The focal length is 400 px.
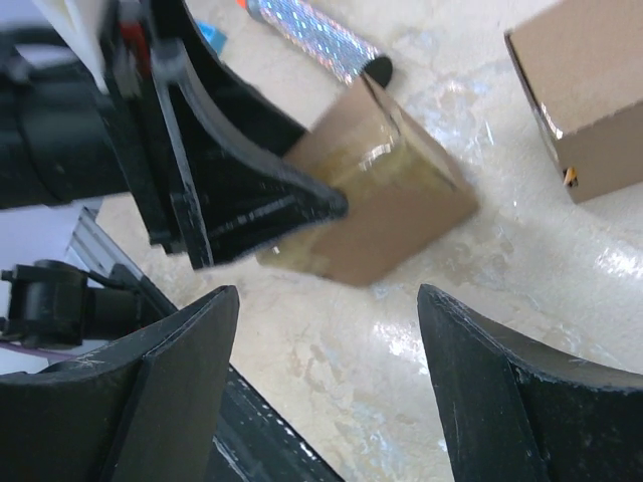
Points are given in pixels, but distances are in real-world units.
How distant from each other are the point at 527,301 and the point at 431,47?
0.218 m

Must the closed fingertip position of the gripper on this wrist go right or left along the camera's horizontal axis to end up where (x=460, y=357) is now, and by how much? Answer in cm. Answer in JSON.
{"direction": "right", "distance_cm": 3.5}

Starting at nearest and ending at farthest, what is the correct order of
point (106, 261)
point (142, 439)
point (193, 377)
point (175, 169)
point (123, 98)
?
point (142, 439) < point (193, 377) < point (123, 98) < point (175, 169) < point (106, 261)

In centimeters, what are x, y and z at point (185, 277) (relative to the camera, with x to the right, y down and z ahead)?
(-17.2, 3.6, 47.2)

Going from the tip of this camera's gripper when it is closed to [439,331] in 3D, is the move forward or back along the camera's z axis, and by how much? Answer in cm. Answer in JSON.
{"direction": "back", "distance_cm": 2.8}

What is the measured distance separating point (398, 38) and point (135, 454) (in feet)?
1.202

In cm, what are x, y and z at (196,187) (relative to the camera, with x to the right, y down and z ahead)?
(-5.6, -2.5, 16.7)

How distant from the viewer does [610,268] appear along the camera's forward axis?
0.222 metres

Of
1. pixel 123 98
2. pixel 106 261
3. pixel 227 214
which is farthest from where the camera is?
pixel 106 261

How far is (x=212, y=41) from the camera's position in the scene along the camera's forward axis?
20.14 inches

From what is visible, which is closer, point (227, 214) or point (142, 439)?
point (142, 439)

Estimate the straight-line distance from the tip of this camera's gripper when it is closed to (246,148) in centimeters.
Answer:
6.9

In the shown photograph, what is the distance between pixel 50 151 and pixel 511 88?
0.278m

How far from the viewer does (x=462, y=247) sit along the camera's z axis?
0.276 metres

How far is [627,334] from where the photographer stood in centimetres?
21.1

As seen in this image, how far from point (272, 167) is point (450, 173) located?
0.116 metres

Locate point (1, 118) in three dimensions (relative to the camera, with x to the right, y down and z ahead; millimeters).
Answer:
(-122, -48, 146)

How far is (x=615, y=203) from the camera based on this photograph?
0.742 ft

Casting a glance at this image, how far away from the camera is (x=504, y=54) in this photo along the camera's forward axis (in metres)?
0.285

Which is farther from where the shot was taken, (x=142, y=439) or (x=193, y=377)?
(x=193, y=377)

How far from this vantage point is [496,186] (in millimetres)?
269

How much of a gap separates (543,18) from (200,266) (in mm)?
188

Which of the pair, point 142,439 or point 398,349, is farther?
point 398,349

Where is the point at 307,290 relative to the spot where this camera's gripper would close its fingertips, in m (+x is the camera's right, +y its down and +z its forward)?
(-0.018, 0.021, 0.204)

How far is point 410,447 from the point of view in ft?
0.887

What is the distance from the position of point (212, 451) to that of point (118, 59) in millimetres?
354

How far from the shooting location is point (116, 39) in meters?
0.142
